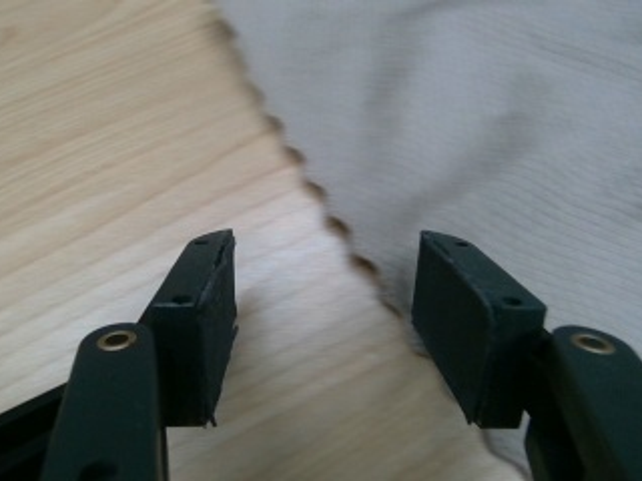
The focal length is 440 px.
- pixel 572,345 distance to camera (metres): 0.067
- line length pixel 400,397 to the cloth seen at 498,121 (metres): 0.092
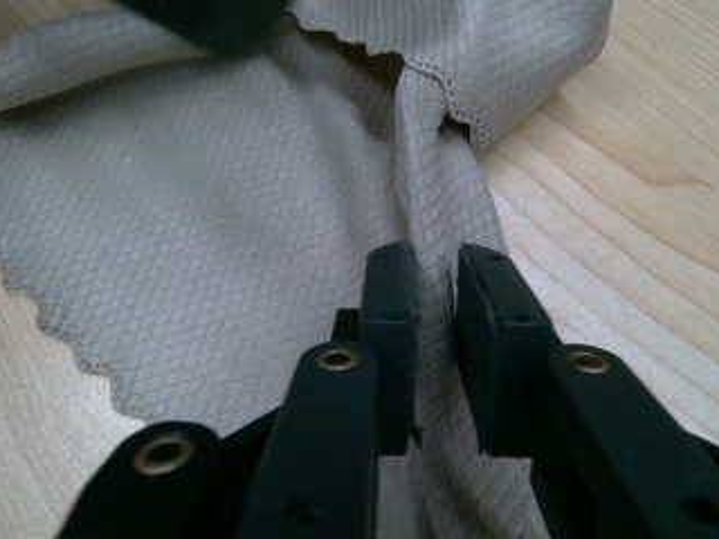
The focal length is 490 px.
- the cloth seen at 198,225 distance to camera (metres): 0.120
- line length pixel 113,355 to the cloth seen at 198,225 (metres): 0.037
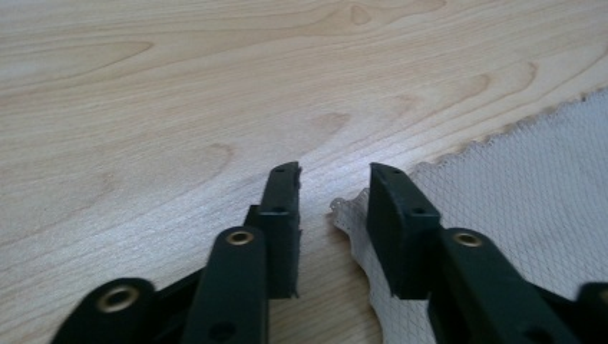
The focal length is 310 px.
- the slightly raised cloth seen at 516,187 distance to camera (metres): 0.130
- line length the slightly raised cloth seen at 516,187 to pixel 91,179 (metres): 0.166
